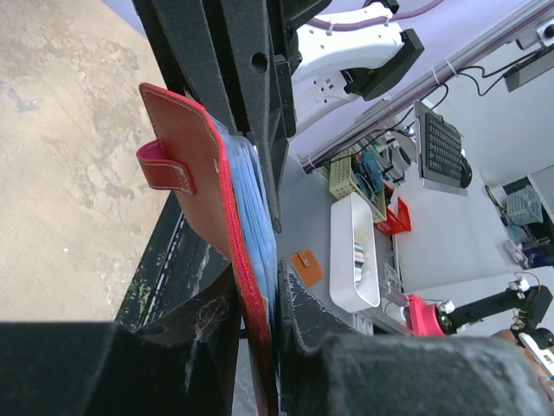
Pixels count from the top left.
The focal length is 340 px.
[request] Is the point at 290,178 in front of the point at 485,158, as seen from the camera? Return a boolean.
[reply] true
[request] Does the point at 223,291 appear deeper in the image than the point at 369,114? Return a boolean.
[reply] false
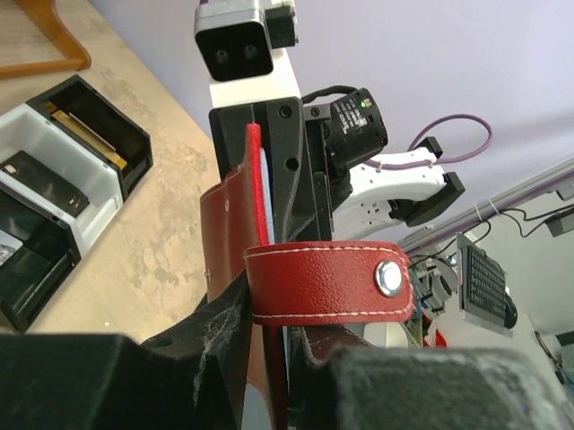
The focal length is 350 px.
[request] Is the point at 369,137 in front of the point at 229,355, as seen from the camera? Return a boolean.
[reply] false
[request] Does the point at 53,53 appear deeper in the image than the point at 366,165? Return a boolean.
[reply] true
